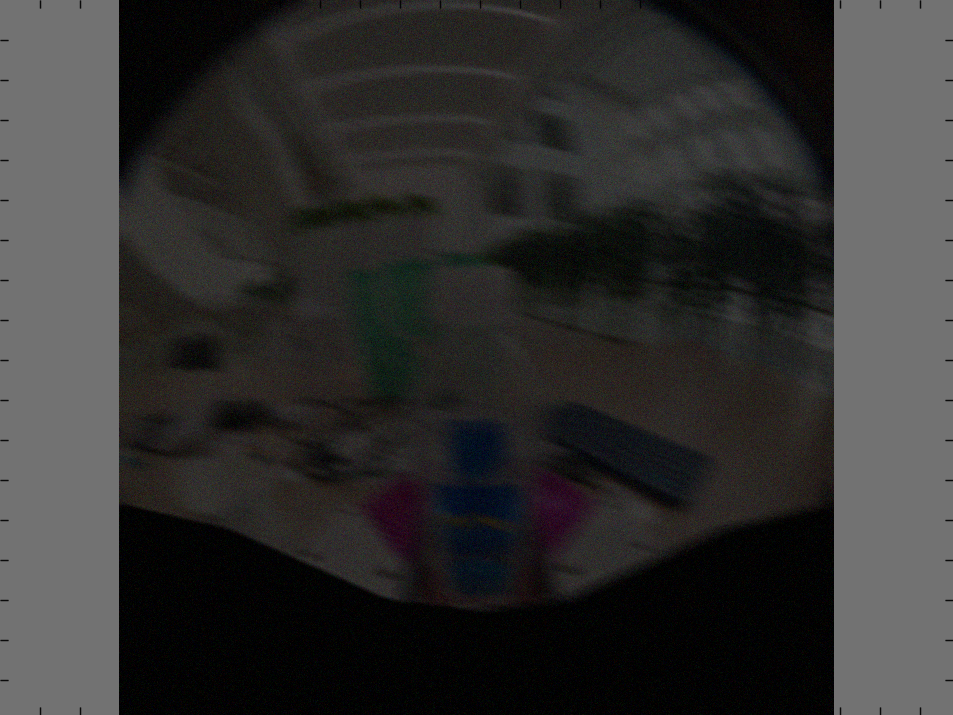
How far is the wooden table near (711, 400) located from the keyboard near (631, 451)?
approximately 31.4 cm
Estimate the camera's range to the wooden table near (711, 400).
approximately 41.0 cm
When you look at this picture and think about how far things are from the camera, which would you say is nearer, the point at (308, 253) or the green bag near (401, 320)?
the green bag near (401, 320)
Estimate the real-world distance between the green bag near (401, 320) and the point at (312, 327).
approximately 17.3 cm
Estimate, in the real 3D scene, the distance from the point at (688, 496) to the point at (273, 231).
approximately 683.0 cm
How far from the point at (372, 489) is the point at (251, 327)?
approximately 361.2 cm
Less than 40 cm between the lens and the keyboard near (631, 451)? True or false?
true
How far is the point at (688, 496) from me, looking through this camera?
approximately 18.8 cm
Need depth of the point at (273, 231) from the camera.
approximately 431.4 cm
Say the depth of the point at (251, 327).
approximately 258.6 cm
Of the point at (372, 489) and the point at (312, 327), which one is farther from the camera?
the point at (312, 327)
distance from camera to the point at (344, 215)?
approximately 249.8 cm
